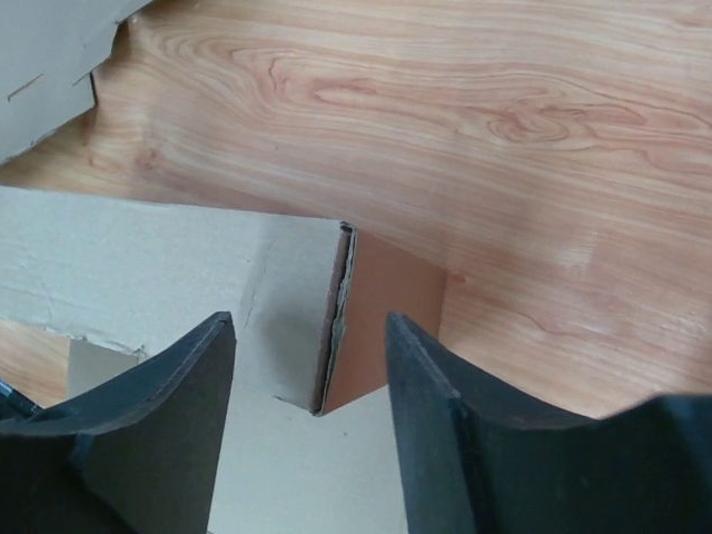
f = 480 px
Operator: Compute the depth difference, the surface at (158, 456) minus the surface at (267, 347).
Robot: -8.4 cm
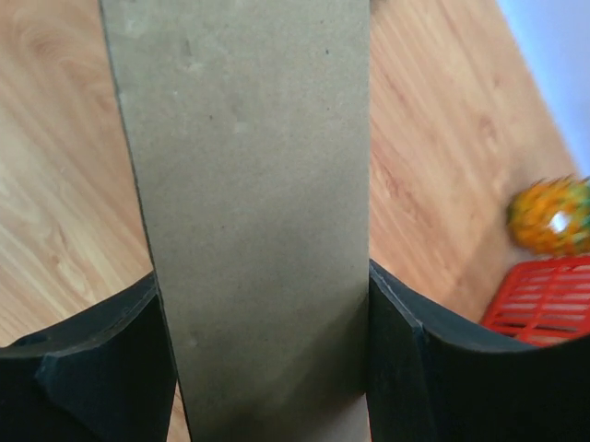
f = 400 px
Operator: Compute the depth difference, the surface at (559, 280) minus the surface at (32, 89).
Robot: 21.4 cm
